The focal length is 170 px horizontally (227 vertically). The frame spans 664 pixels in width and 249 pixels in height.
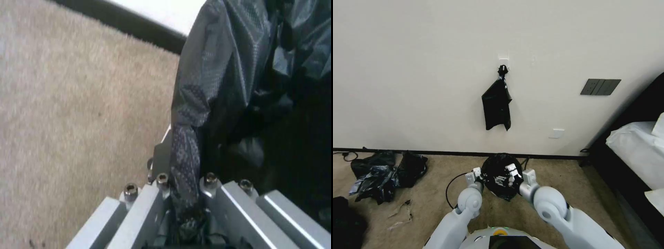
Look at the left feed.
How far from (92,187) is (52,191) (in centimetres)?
7.0

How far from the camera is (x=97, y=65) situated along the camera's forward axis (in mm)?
419

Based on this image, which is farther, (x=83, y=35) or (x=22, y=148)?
(x=83, y=35)

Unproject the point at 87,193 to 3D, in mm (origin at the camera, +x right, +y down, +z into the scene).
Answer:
(-150, 98, 319)

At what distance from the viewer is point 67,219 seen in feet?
0.96

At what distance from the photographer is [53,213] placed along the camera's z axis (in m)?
0.29

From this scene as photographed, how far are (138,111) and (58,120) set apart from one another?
0.570 feet

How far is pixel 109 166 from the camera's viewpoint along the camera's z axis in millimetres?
350

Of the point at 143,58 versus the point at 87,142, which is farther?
the point at 143,58

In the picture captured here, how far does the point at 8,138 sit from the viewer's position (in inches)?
12.41

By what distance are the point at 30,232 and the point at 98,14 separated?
15.68 inches

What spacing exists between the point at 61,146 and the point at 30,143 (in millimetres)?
55

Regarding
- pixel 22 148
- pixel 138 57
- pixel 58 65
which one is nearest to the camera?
pixel 22 148

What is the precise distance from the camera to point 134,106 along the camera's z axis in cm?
41.3

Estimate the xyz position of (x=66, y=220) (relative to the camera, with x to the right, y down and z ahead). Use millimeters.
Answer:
(-174, 125, 292)

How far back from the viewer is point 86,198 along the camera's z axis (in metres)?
0.32

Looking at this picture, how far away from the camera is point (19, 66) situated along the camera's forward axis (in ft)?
1.20

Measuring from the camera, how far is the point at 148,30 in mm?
464

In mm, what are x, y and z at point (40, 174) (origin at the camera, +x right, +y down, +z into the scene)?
(-233, 69, 310)

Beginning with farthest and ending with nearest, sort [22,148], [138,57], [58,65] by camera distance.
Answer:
[138,57] > [58,65] > [22,148]

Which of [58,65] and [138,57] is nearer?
[58,65]

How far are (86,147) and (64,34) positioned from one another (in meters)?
0.23

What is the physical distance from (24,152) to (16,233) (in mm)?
107
